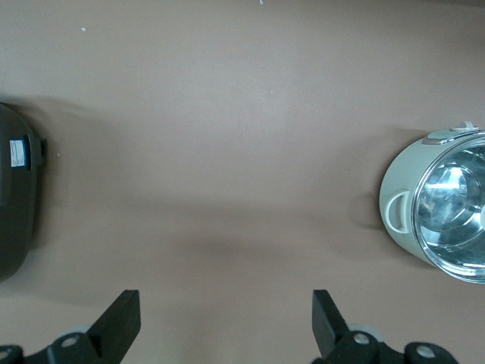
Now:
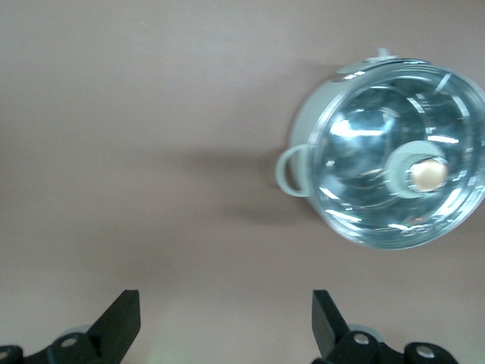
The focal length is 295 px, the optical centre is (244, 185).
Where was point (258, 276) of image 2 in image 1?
[339, 306]
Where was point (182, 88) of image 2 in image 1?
[294, 141]
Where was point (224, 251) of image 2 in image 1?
[311, 280]
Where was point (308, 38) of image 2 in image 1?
[396, 109]
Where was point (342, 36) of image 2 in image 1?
[424, 109]
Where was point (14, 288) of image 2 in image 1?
hidden
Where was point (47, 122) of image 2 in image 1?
[182, 161]
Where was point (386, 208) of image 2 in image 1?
[464, 248]
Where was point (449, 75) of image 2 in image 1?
out of view
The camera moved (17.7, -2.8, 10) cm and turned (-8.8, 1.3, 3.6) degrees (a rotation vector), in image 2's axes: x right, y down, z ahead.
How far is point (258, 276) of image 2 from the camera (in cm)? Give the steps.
Match in image 1: (339, 306)
Lens distortion: small
With the camera's turn undone = (339, 306) rotated by (8.8, -1.3, -3.6) degrees = (333, 250)
Shift in x = 333 - 258 = 75 px
Pixels from centre = 333 - 244 = 89 px
Depth = (focal length · move right - pixels from centre · move ahead) / shift = (295 · 17.7 - 89 · 10) / 75 = (5221.5 - 890) / 75 = 4331.5 / 75 = 57.8 cm
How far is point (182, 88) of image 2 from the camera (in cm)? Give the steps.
Match in image 1: (294, 141)
Lens distortion: small
With the camera's turn undone = (294, 141) rotated by (8.8, -1.3, -3.6) degrees = (284, 90)
Shift in x = 284 - 182 = 102 px
Pixels from centre = 284 - 244 = 40 px
Depth = (focal length · move right - pixels from centre · move ahead) / shift = (295 · 17.7 - 40 · 10) / 102 = (5221.5 - 400) / 102 = 4821.5 / 102 = 47.3 cm
